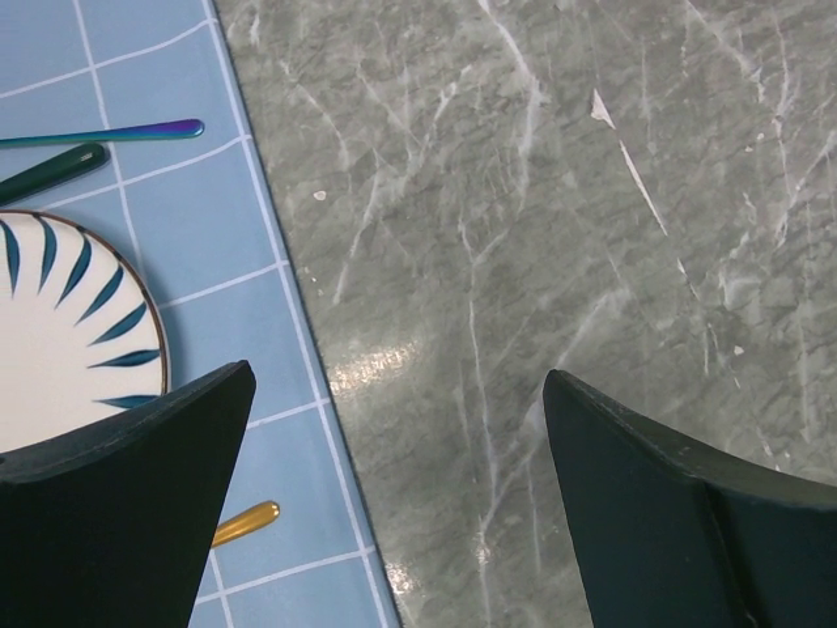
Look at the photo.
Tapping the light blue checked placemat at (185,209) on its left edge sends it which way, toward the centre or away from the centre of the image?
toward the centre

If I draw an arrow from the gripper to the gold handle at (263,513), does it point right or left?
left

